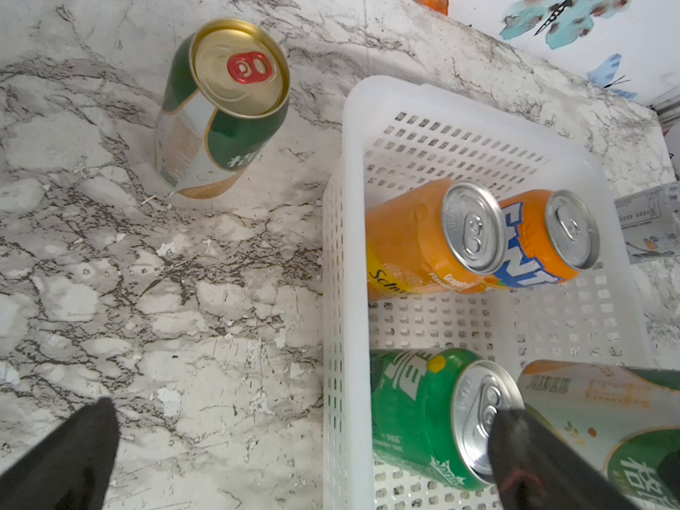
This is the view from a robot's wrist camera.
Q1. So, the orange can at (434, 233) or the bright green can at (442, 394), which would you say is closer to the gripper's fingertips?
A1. bright green can

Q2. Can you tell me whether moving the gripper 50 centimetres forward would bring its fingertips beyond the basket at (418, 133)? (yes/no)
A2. yes

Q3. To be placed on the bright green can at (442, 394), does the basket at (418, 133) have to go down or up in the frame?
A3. down

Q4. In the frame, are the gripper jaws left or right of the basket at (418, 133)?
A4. left

